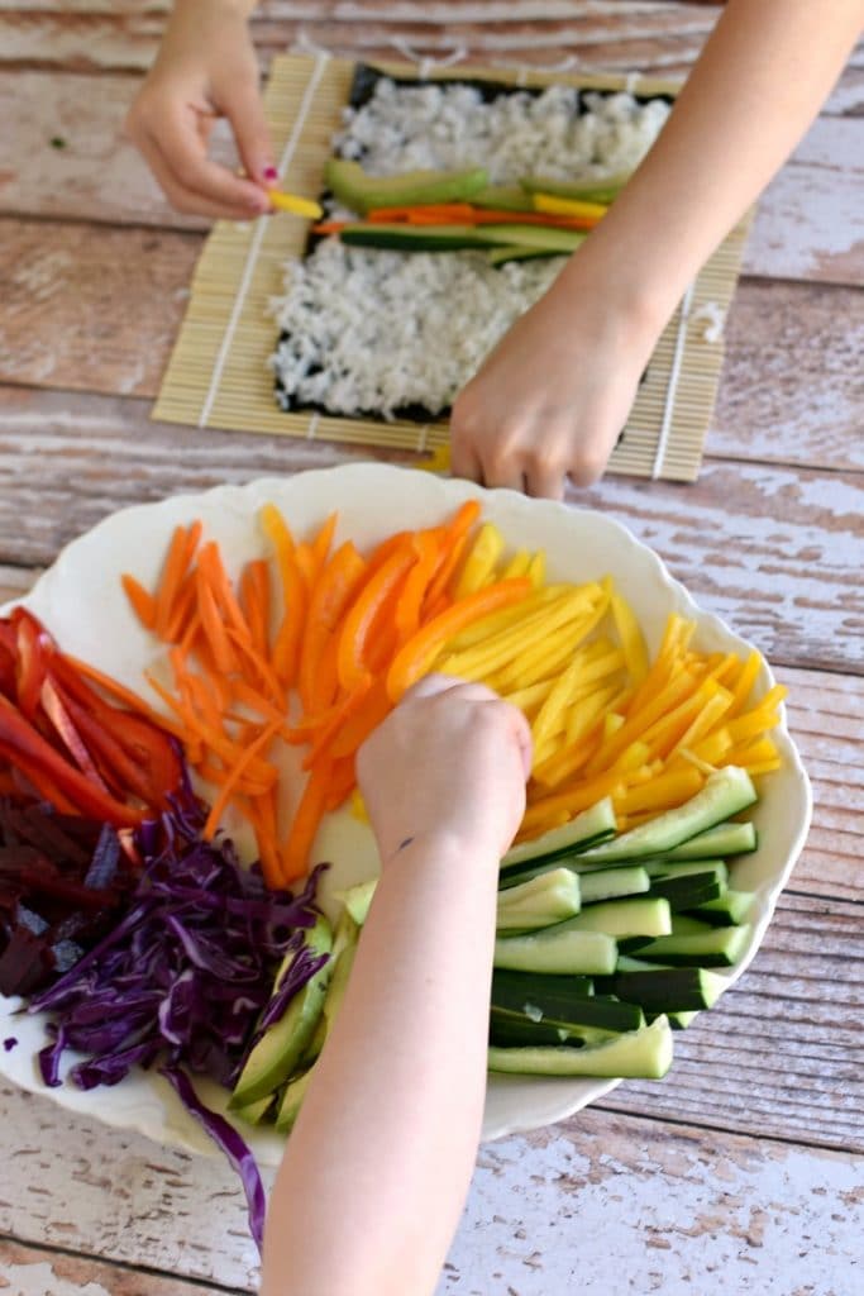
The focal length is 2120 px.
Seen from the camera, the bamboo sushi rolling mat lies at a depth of 39.0 in.
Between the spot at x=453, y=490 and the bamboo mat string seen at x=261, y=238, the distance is 8.6 in.
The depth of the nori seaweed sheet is 40.6 in.
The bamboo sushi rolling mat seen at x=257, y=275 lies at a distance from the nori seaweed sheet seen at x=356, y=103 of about 4.3 in.
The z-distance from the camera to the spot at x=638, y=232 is 34.0 in.
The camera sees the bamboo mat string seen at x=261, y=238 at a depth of 39.4 in.
